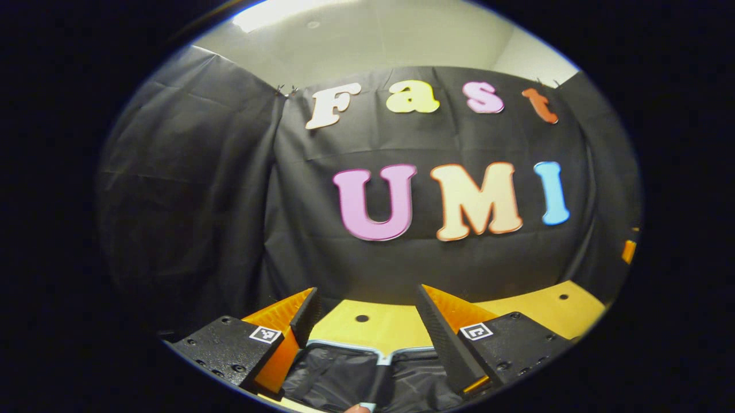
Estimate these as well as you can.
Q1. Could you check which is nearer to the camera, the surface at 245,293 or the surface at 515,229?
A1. The surface at 515,229, I think.

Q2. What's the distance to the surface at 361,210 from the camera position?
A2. The surface at 361,210 sits about 69.4 cm away.

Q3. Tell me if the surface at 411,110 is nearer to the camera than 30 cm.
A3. No

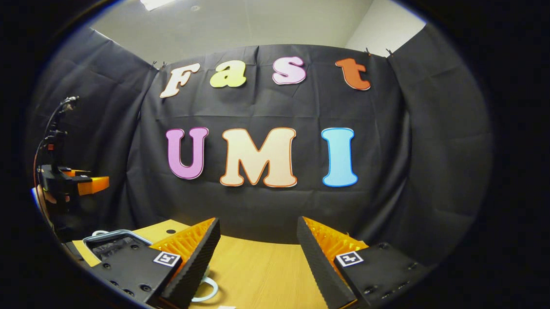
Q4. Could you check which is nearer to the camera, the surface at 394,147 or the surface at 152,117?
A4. The surface at 394,147, I think.

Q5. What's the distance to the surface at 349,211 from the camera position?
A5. The surface at 349,211 sits about 66.6 cm away.

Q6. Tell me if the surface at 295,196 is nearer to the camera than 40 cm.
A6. No

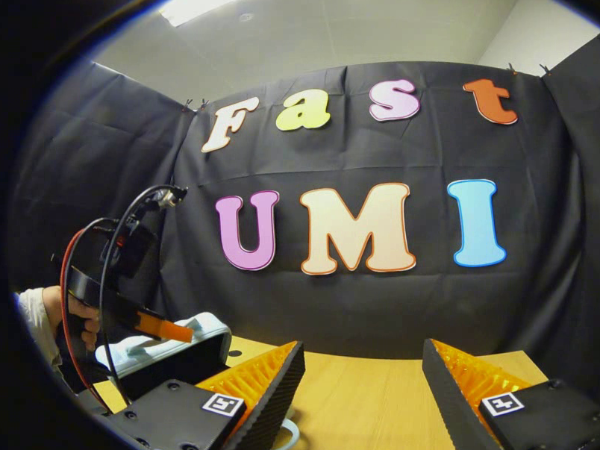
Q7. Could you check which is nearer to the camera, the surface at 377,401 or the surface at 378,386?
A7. The surface at 377,401, I think.

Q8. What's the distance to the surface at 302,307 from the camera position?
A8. The surface at 302,307 sits about 80.8 cm away.

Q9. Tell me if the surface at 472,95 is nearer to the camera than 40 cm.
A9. No

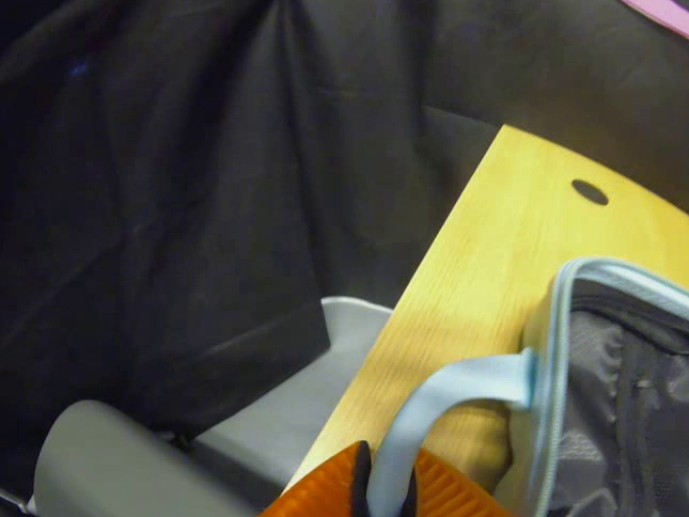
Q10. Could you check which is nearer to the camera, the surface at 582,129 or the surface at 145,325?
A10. The surface at 582,129, I think.

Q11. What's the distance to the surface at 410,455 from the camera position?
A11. The surface at 410,455 sits about 10.6 cm away.

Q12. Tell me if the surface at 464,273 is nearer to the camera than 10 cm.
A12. No

